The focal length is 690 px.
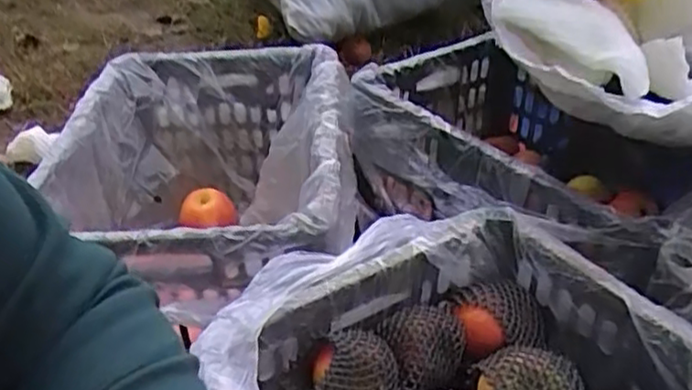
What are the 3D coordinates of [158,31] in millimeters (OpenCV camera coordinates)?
(-598, -522, 2204)

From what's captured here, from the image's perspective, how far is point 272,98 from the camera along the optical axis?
1.168m

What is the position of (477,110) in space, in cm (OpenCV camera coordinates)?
(23.8, -15.3, 124.9)

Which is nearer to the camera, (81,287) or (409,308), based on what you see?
(81,287)

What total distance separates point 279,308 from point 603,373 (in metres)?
0.316

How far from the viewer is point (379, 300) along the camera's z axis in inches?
26.33

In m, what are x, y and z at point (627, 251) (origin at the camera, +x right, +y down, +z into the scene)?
(0.290, 0.058, 0.711)

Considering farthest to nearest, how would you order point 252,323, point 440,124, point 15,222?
point 440,124 → point 252,323 → point 15,222

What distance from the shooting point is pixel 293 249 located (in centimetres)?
68.4

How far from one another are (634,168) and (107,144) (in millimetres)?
792

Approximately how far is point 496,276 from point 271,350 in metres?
0.254

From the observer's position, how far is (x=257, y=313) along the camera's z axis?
595 mm

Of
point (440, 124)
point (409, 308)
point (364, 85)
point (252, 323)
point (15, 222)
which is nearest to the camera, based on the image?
point (15, 222)

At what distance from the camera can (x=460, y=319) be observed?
0.671 metres

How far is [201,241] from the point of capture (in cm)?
69.4

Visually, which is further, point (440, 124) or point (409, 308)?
point (440, 124)

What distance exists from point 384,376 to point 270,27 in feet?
4.994

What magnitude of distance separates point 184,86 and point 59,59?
889mm

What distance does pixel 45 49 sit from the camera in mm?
1954

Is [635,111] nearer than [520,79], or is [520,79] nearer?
[635,111]

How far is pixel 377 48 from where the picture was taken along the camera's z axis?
203.5 cm

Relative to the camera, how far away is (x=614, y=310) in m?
0.628

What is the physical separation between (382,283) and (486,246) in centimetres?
12.6
